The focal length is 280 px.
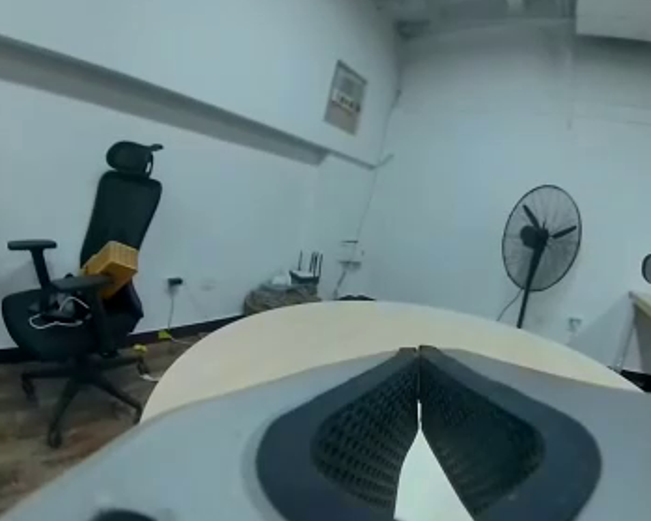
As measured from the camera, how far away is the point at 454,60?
2.07 meters

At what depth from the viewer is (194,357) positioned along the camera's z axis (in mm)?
541

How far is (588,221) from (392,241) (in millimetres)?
1758

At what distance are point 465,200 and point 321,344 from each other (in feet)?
6.72

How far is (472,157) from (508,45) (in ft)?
3.80

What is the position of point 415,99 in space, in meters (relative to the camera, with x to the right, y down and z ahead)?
(0.829, -1.588, 2.392)

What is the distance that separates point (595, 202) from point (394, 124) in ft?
6.62

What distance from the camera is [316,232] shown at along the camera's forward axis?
8.046 ft

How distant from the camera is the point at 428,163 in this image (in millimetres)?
2375

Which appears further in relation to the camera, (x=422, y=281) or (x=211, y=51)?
(x=422, y=281)

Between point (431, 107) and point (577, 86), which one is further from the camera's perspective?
point (431, 107)

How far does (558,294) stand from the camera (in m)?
1.75

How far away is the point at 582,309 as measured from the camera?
1.63m

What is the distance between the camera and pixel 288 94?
5.781ft

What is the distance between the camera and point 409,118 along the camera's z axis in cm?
245.3

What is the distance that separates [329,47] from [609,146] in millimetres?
2381

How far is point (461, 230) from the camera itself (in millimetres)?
2229

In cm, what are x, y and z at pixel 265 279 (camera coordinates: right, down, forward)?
(-46.6, 14.9, 229.0)

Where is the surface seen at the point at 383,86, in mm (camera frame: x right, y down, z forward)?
(502, -1704, 2404)

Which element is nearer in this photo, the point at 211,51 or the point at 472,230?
the point at 211,51

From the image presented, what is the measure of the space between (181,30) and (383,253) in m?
2.37
